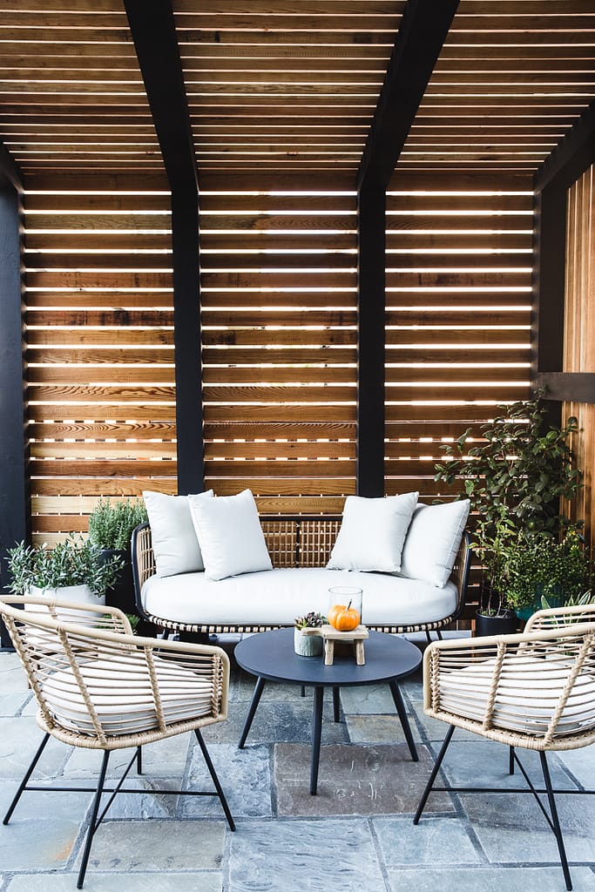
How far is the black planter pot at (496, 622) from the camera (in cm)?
463.3
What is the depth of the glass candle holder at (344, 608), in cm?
343.8
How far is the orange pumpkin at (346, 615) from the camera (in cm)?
329.7
